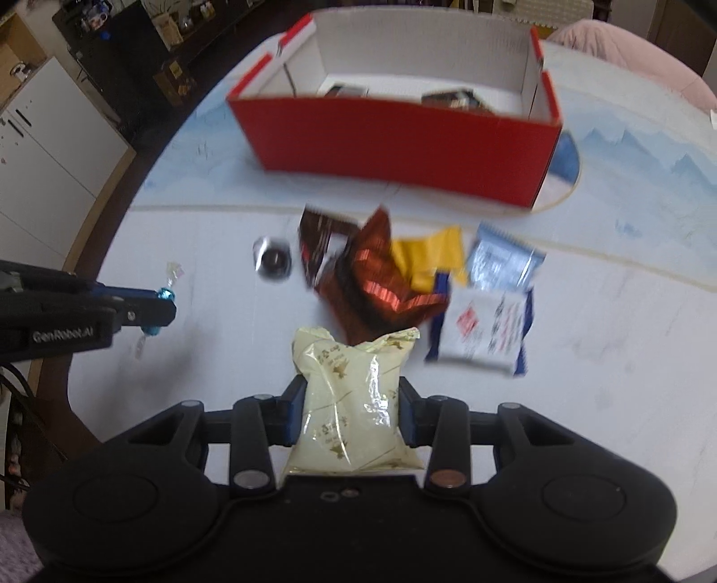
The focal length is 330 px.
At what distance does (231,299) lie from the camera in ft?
0.968

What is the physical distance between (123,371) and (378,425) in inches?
12.13

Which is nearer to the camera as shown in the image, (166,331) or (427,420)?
(427,420)

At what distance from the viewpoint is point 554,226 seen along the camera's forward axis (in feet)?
0.876

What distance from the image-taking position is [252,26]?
2215 millimetres

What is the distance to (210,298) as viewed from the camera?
30.0 centimetres

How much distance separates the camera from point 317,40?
34.7 cm

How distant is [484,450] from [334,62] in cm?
49.4

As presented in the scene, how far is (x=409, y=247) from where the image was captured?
0.251 m

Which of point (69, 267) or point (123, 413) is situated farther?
point (69, 267)

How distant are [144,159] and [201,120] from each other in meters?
1.745

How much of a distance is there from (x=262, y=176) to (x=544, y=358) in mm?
334

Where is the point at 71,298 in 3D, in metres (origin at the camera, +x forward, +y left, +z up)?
(0.117, 0.134, 0.003)

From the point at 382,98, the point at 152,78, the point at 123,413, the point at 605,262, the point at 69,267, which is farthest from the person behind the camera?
the point at 152,78

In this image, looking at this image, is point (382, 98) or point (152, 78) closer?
point (382, 98)

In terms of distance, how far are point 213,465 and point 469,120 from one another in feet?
1.103

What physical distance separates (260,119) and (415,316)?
22.4cm

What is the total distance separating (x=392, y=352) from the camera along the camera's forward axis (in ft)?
0.443

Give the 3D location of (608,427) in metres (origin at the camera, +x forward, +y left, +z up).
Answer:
(0.197, -0.207, -0.099)

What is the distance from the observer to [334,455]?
11.2 cm

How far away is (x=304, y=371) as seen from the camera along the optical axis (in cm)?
13.2

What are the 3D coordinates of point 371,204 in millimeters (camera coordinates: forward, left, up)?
(306, -18, 96)

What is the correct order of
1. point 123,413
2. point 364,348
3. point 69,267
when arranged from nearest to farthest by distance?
1. point 364,348
2. point 123,413
3. point 69,267
